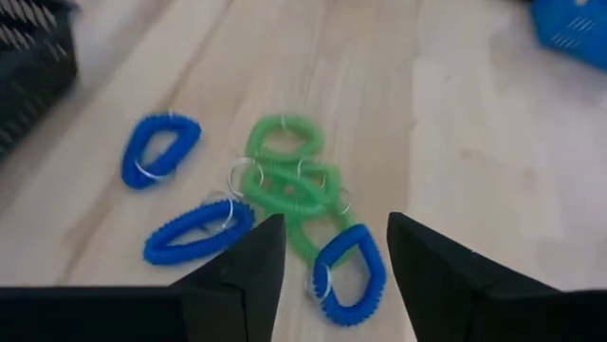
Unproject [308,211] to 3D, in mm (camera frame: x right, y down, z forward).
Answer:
(2, 22, 178)

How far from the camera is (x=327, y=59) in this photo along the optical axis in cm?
28.2

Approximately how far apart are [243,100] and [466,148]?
0.636 ft

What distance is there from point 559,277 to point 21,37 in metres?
0.405

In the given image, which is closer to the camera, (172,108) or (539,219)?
(172,108)

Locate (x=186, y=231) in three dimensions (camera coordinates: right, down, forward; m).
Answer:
(-0.071, 0.035, 0.183)

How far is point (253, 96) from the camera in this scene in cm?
24.2

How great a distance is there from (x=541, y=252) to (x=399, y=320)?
0.135 meters

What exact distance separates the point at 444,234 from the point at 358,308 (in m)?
0.089

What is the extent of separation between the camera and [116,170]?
0.190 metres

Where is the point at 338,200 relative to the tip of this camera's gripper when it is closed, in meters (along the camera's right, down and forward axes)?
(0.012, 0.001, 0.099)

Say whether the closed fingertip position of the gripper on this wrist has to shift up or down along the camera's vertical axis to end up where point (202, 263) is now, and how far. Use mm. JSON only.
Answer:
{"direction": "down", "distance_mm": 34}

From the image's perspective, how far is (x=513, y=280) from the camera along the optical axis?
6.0 centimetres

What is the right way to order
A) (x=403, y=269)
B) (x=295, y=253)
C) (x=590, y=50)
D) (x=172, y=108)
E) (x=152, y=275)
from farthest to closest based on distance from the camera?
(x=590, y=50) → (x=172, y=108) → (x=295, y=253) → (x=152, y=275) → (x=403, y=269)

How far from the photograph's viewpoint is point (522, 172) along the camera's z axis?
0.269 metres

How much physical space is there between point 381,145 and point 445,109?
8.7 cm

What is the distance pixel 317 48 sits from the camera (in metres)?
0.286

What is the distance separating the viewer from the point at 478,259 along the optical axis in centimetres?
6.9

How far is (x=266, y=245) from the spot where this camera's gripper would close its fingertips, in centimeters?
3.7

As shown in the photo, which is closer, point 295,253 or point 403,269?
point 403,269

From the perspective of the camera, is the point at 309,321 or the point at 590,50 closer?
the point at 309,321

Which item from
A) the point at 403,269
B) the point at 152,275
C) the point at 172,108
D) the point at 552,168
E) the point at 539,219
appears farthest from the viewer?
the point at 552,168

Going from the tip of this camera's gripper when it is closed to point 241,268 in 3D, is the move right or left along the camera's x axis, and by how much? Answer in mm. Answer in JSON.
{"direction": "left", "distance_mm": 24}

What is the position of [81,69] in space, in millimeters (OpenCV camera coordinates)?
(-161, -74, 218)

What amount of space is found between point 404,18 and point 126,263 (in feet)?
1.159

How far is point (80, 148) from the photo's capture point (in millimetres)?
192

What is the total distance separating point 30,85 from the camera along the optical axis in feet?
0.592
